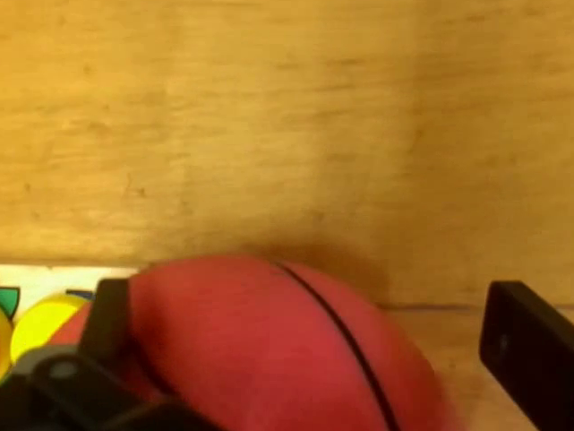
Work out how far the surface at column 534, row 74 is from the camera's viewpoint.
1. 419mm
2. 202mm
2.

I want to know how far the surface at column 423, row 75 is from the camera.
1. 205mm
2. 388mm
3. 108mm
1.

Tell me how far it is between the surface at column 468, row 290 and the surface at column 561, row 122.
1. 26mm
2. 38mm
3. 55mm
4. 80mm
3.

